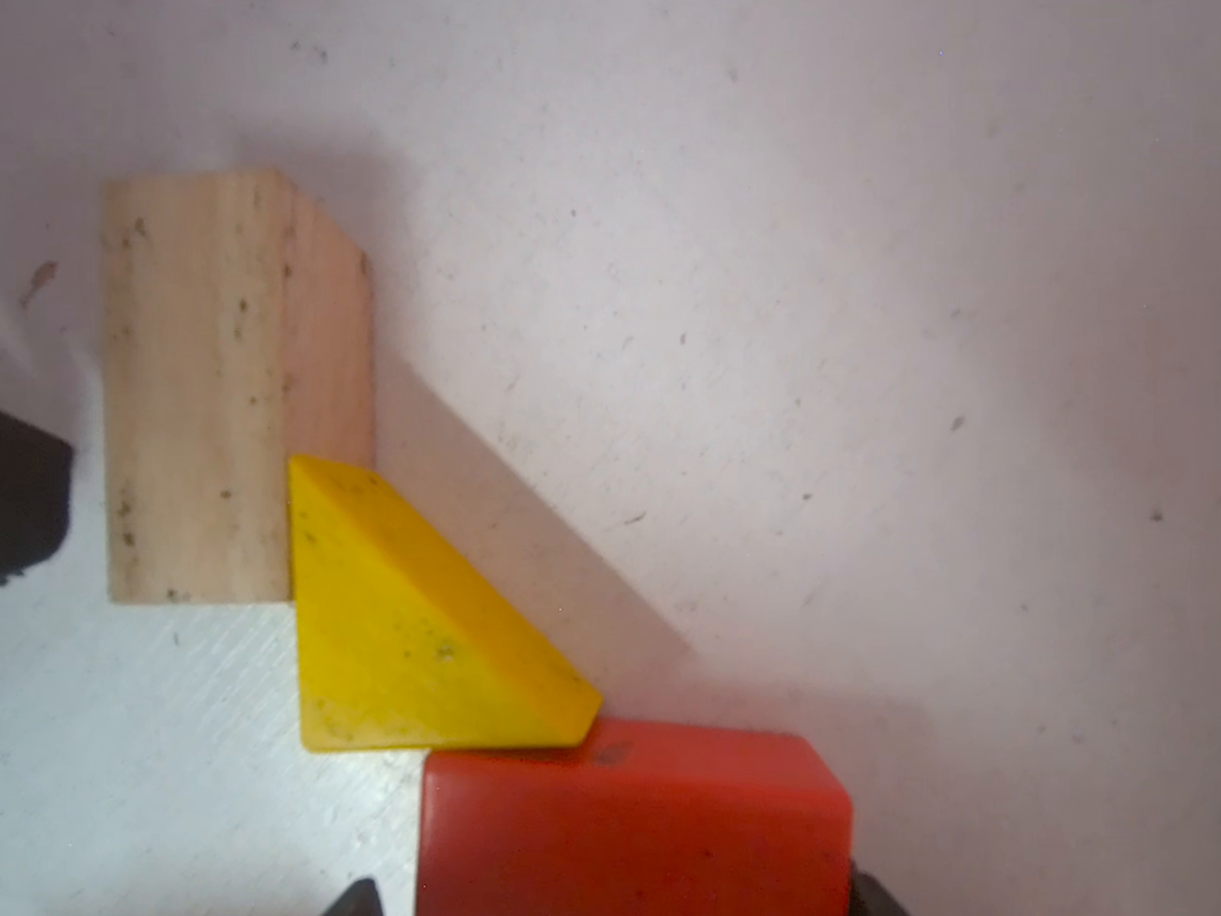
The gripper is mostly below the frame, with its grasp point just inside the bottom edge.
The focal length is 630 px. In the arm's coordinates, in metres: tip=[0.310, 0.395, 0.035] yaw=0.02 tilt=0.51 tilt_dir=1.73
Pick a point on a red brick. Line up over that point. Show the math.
Red brick: at (634, 869)
Spot straight below the gripper: (625, 913)
Error right in the picture ≈ 0.002 m
Error up in the picture ≈ 0.010 m
Picture right, in the arm's axes = (cos(yaw), sin(yaw)) = (cos(0.02), sin(0.02)) = (1.000, 0.020)
Picture up, in the arm's axes = (-sin(yaw), cos(yaw)) = (-0.020, 1.000)
Move = error right · picture right + error up · picture up = 0.002 · (1.000, 0.020) + 0.010 · (-0.020, 1.000) = (0.002, 0.010) m
Goal = tip + move = (0.310, 0.395) + (0.002, 0.010) = (0.312, 0.405) m
Distance to move = √(0.002² + 0.010²) = 0.010 m
Lined up before moving (within 0.02 m)? 0.010 < 0.02, so yes
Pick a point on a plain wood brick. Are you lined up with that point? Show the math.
Plain wood brick: at (194, 390)
Spot straight below the gripper: (625, 913)
Error right in the picture ≈ -0.063 m
Error up in the picture ≈ 0.072 m
Picture right, in the arm's axes = (cos(yaw), sin(yaw)) = (cos(0.02), sin(0.02)) = (1.000, 0.020)
Picture up, in the arm's axes = (-sin(yaw), cos(yaw)) = (-0.020, 1.000)
Move = error right · picture right + error up · picture up = -0.063 · (1.000, 0.020) + 0.072 · (-0.020, 1.000) = (-0.064, 0.071) m
Goal = tip + move = (0.310, 0.395) + (-0.064, 0.071) = (0.246, 0.466) m
Distance to move = √((-0.064)² + 0.071²) = 0.096 m
Lined up (within 0.02 m)? 0.096 ≥ 0.02, so no
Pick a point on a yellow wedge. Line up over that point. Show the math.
Yellow wedge: at (409, 634)
Spot straight below the gripper: (625, 913)
Error right in the picture ≈ -0.030 m
Error up in the picture ≈ 0.040 m
Picture right, in the arm's axes = (cos(yaw), sin(yaw)) = (cos(0.02), sin(0.02)) = (1.000, 0.020)
Picture up, in the arm's axes = (-sin(yaw), cos(yaw)) = (-0.020, 1.000)
Move = error right · picture right + error up · picture up = -0.030 · (1.000, 0.020) + 0.040 · (-0.020, 1.000) = (-0.031, 0.039) m
Goal = tip + move = (0.310, 0.395) + (-0.031, 0.039) = (0.279, 0.434) m
Distance to move = √((-0.031)² + 0.039²) = 0.050 m
Lined up before moving (within 0.02 m)? 0.050 ≥ 0.02, so no
